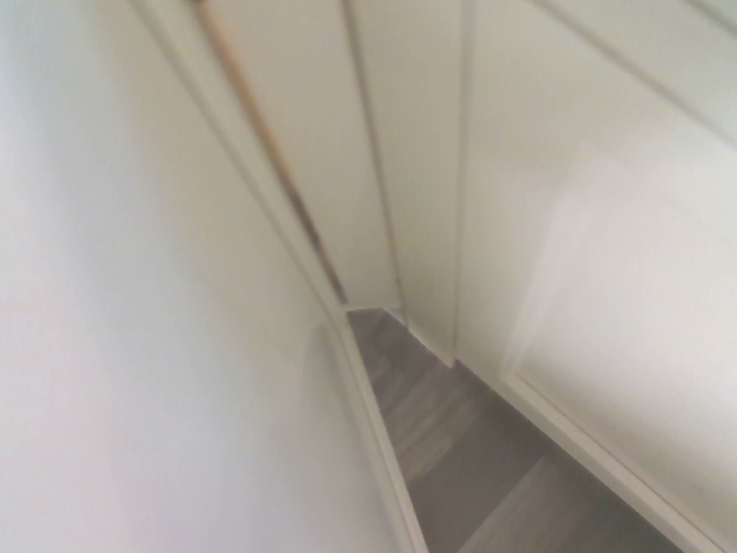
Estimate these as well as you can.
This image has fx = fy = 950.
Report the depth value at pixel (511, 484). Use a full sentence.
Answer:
From where the picture was taken, pixel (511, 484) is about 86.1 cm away.
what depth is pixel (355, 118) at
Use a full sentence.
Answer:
The range from the camera to pixel (355, 118) is 45.5 cm.
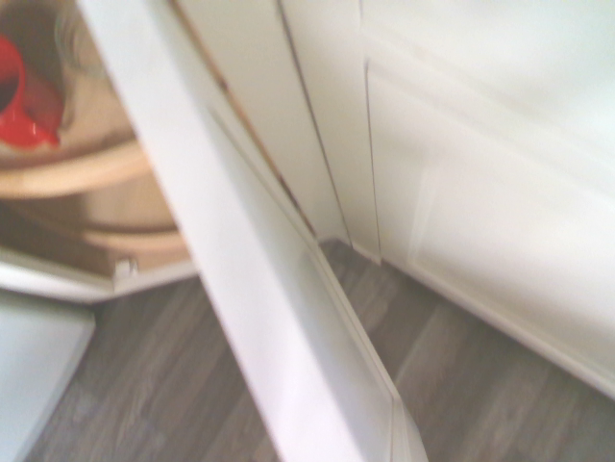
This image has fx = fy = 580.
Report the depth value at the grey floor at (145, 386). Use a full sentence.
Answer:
From where the picture was taken, the grey floor at (145, 386) is about 97.7 cm away.
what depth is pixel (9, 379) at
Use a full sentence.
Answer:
The range from the camera to pixel (9, 379) is 79.3 cm.
